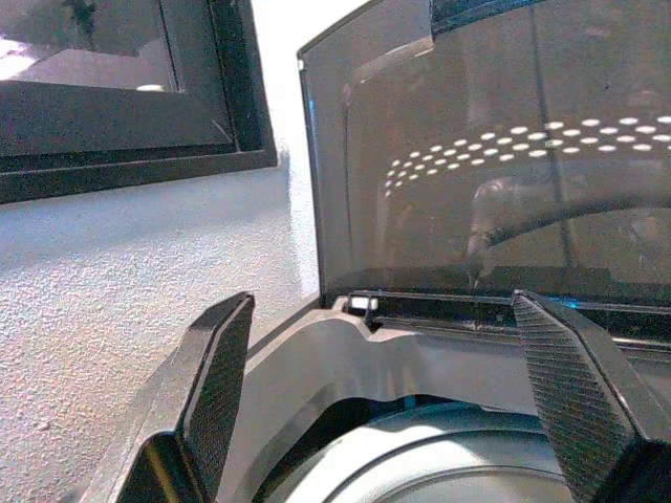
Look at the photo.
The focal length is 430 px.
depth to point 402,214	40.2 centimeters
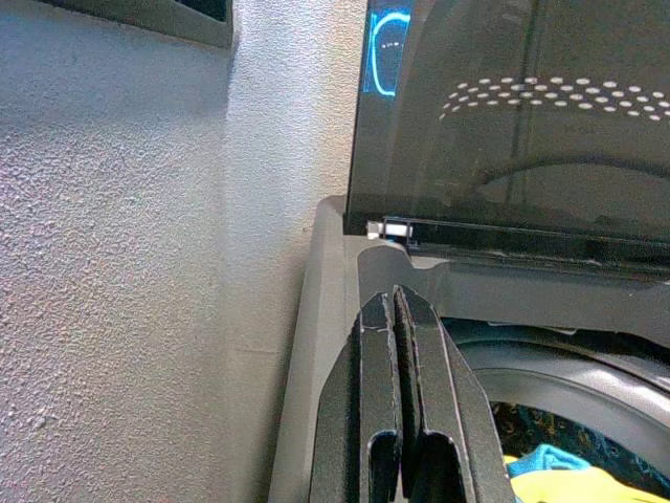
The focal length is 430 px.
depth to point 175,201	35.9 centimeters
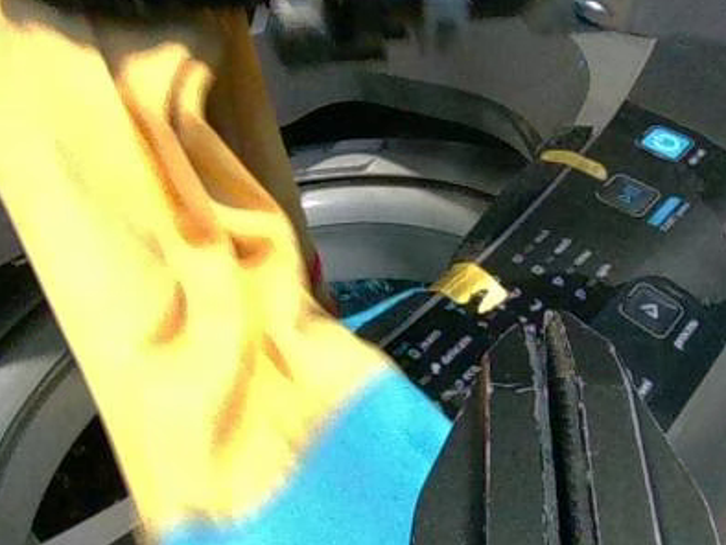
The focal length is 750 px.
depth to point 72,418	49.1 centimeters
